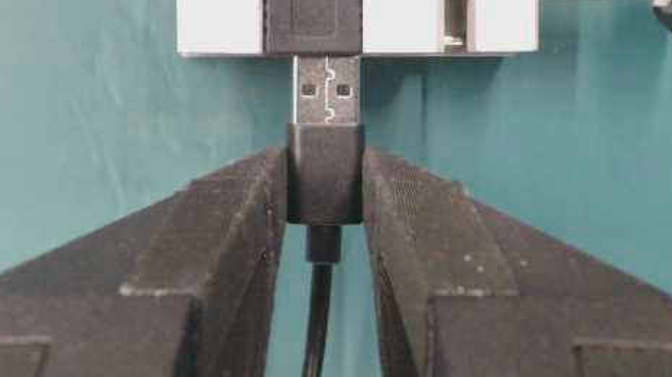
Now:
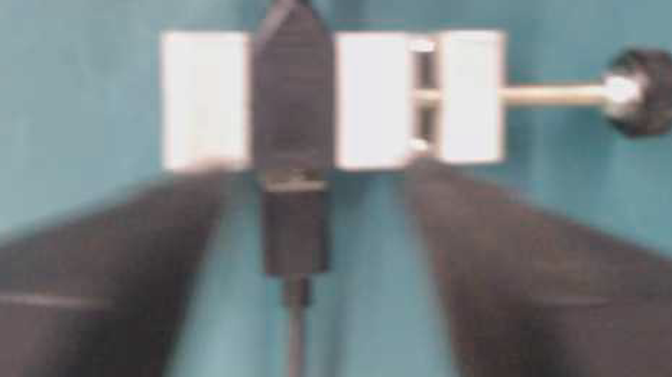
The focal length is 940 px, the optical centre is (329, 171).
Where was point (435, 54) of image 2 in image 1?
moved
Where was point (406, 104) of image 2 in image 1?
moved
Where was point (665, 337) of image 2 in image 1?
on the gripper
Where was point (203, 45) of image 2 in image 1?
moved
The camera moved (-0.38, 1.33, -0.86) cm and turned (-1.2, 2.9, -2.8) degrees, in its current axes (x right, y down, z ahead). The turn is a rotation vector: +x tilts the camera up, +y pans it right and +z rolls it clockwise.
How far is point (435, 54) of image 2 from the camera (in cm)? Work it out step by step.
Same point in image 1: it moved, so can't triangulate
Estimated depth ≈ 16.9 cm
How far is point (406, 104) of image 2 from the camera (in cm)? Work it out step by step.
Same point in image 1: it moved, so can't triangulate
Estimated depth ≈ 16.2 cm
